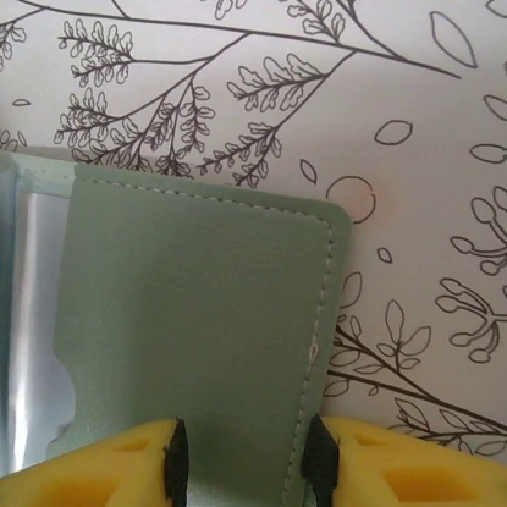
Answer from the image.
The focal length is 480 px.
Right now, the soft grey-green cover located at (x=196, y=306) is 1.1 in from the gripper tips.
